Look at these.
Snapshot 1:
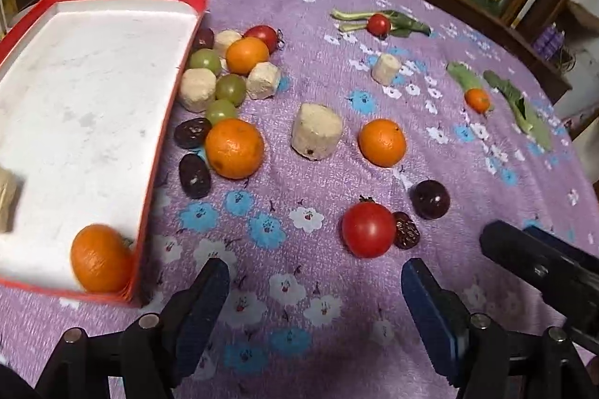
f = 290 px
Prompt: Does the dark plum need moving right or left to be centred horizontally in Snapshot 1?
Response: left

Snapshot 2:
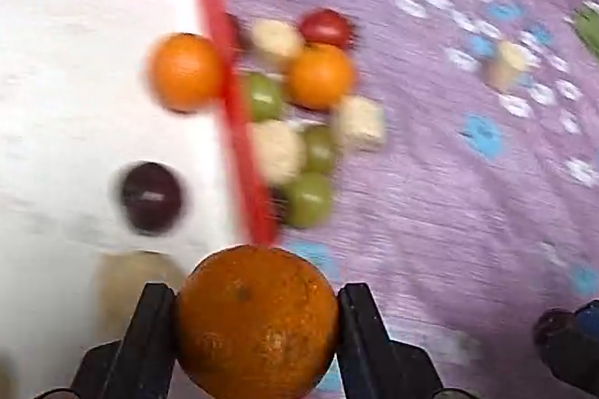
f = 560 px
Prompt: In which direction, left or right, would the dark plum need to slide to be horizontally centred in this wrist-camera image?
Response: right

